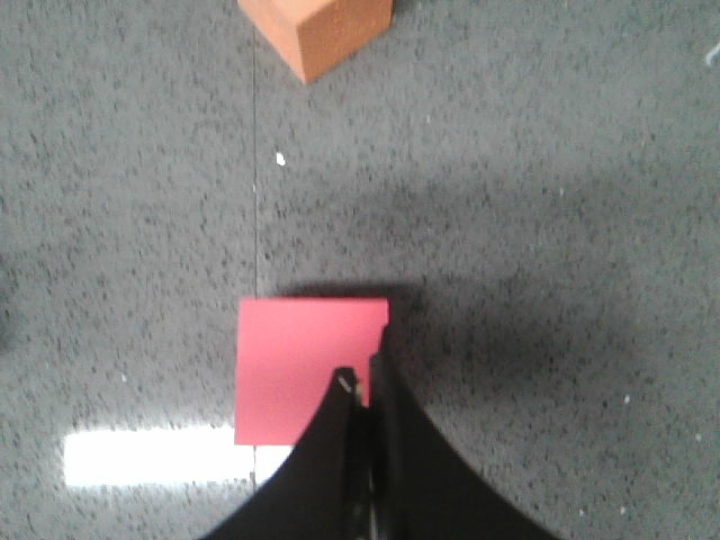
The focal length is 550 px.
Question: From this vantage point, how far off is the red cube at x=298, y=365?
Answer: About 22.5 centimeters.

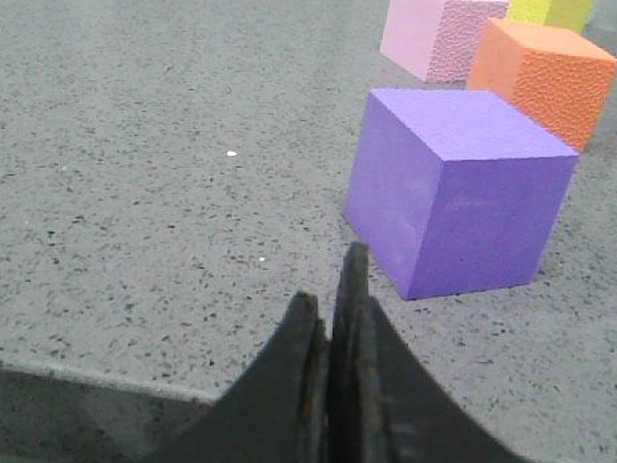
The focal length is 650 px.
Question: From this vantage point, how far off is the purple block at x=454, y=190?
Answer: About 21.9 centimeters.

